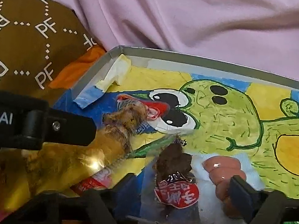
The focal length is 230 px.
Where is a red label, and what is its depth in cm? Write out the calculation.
Pixel: (176, 185)
Edges: (157, 186), (198, 200)
Size in pixels = √((198 - 157)² + (200 - 186)²) = 43 px
Real size ≈ 2.9 cm
Depth = focal length · real size / size in pixels = 230 · 2.9 / 43 = 15.5 cm
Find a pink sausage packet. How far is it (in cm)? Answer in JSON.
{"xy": [220, 169], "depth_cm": 18.3}
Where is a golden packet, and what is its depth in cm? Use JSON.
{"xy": [73, 158], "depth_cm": 14.6}
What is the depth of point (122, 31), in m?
0.33
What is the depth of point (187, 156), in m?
0.18
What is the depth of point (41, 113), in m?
0.09
